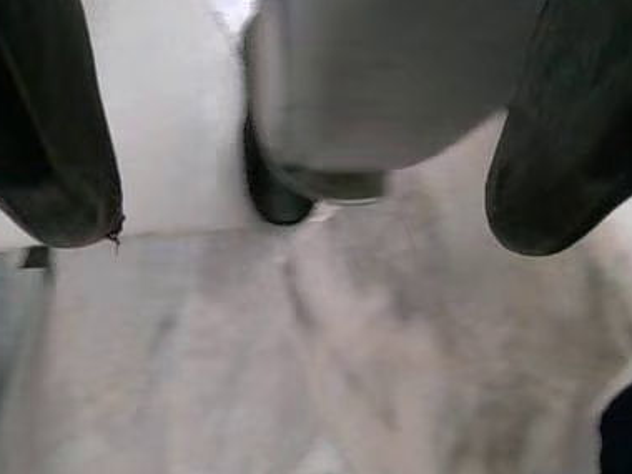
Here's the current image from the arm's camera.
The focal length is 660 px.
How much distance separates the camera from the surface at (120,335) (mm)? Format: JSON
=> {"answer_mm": 556}
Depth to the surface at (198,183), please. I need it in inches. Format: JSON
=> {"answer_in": 22.9}
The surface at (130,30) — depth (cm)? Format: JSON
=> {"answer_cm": 57.8}
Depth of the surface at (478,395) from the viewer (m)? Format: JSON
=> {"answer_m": 0.604}
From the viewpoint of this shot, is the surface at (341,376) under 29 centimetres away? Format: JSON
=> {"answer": false}
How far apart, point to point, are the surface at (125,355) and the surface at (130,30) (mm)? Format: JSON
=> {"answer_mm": 277}
